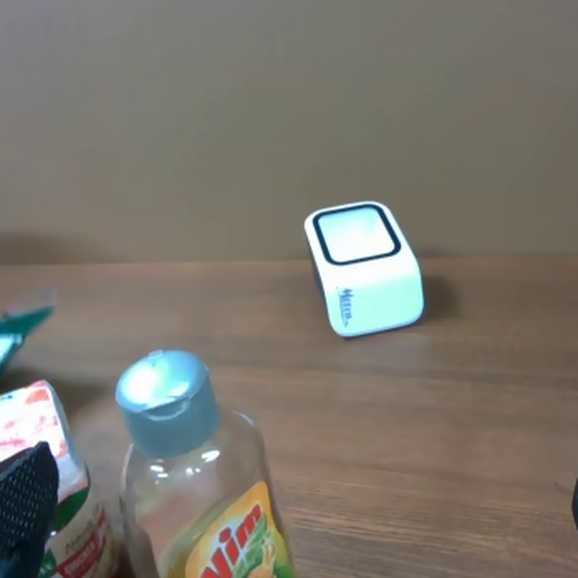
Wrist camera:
Q1. Lowering the maximum range of a depth filter until one of the scanner near (365, 267) or the bottle near (197, 469) is dropped, which goes first?
(A) the scanner (B) the bottle
A1. (A)

Q2. Wedging a spacer between the scanner near (365, 267) and the bottle near (197, 469), should it be placed just right or left of the bottle near (197, 469) in the image?
(A) left (B) right
A2. (B)

Q3. Setting something down next to the scanner near (365, 267) but not between the bottle near (197, 469) and the scanner near (365, 267), which side of the scanner near (365, 267) should it go, left or right?
(A) right (B) left
A3. (A)

